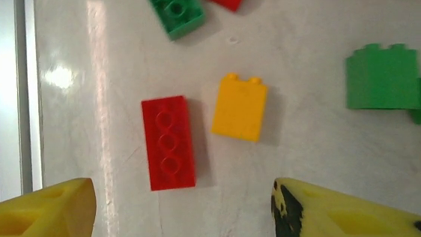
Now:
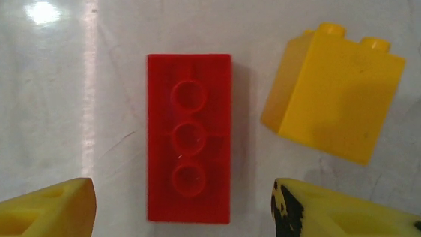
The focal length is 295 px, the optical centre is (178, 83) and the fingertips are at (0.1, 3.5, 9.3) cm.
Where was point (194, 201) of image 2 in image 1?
[175, 176]
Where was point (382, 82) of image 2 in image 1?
[257, 99]
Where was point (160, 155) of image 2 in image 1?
[154, 153]
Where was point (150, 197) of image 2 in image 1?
[151, 178]
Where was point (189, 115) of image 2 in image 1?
[166, 130]
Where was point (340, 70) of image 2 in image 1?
[236, 96]
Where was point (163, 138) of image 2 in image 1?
[154, 144]
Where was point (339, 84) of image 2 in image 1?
[236, 103]
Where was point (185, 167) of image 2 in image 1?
[167, 158]
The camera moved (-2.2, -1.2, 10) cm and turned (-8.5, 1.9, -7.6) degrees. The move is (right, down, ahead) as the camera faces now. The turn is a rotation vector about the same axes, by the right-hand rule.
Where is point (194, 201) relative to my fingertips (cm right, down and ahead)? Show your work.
Match in image 1: (175, 176)
Lens distortion: small
Without the rotation = (175, 176) rotated by (8.5, -1.9, 7.6) degrees = (156, 128)
Shift in y = 128 − 201 = -73 px
Pixels from centre = 128 − 83 = 45 px
Depth = (focal length × move down − pixels from centre × move ahead) ÷ shift = (295 × (-1.2) − 45 × 10) ÷ (-73) = (-354 − 450) ÷ (-73) = -804 ÷ (-73) = 11.0 cm
Right of the camera = (x − centre x) × depth ÷ focal length = (194 − 178) × 11.0 ÷ 295 = 0.6 cm
Down from the camera = (y − centre y) × depth ÷ focal length = (201 − 83) × 11.0 ÷ 295 = 4.4 cm
Offset = (right, down, depth) − fingertips = (0.6, 4.4, 11.0) − (0.1, 3.5, 9.3) = (0.5, 0.9, 1.7) cm
Between the fingers? maybe
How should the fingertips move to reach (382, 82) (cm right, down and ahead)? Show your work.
Match in image 1: (257, 99)
Lens distortion: small
Without the rotation = (257, 99) rotated by (8.5, -1.9, 7.6) degrees = (247, 65)
Shift in x = 247 − 382 = -135 px
Pixels from centre = 247 − 178 = 69 px
Depth = (focal length × move right − pixels from centre × move ahead) ÷ shift = (295 × (-2.2) − 69 × 10) ÷ (-135) = (-649 − 690) ÷ (-135) = -1339 ÷ (-135) = 9.9 cm
Right of the camera = (x − centre x) × depth ÷ focal length = (382 − 178) × 9.9 ÷ 295 = 6.8 cm
Down from the camera = (y − centre y) × depth ÷ focal length = (82 − 83) × 9.9 ÷ 295 = 0.0 cm
Offset = (right, down, depth) − fingertips = (6.8, 0.0, 9.9) − (0.1, 3.5, 9.3) = (6.7, -3.5, 0.6) cm
Between the fingers? no
